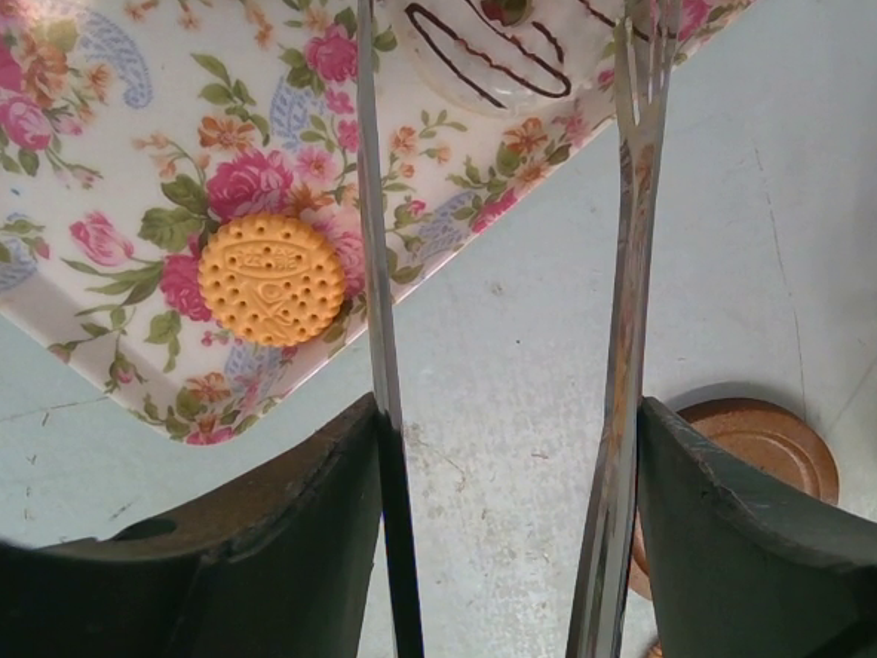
Is the flowered tray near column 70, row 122 right of the gripper or left of it? Answer in a sentence. To center on the flowered tray, the arm must translate left.
In this image, is the orange biscuit less than 0.2 m from the tips of the fingers? yes
Where is the white chocolate-striped cake left-right relative to the gripper fingers, and how far? Answer in a sentence. To line the gripper up with the white chocolate-striped cake, it needs to move 0.009 m to the left.
